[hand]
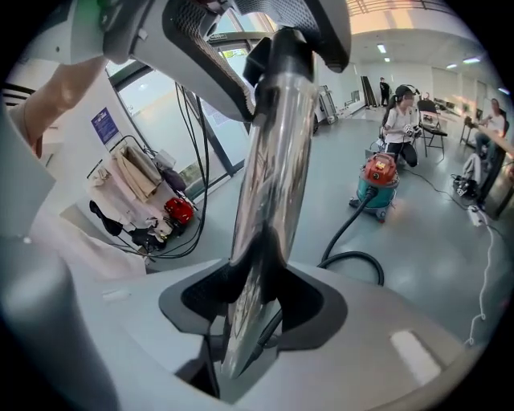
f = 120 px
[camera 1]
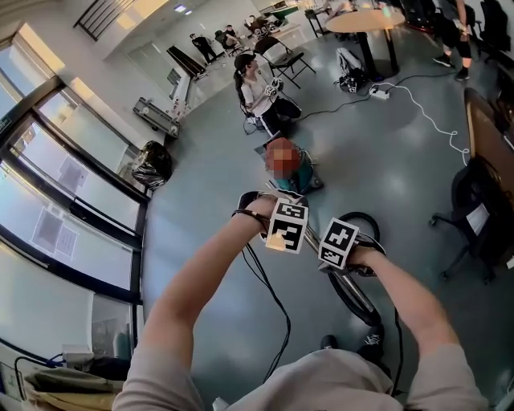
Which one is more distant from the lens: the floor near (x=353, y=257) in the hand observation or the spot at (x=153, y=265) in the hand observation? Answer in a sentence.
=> It's the spot at (x=153, y=265) in the hand observation.
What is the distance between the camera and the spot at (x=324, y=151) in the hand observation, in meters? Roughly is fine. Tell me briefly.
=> Around 1.9 m.
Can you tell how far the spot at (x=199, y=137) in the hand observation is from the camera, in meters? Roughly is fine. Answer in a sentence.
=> I'd say 2.0 m.
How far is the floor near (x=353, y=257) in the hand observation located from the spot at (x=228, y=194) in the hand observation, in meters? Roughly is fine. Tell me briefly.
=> Looks like 1.9 m.
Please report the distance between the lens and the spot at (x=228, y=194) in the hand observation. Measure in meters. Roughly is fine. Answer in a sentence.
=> I'd say 2.0 m.
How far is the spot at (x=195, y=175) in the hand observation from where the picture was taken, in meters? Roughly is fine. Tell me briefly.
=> Approximately 2.2 m.
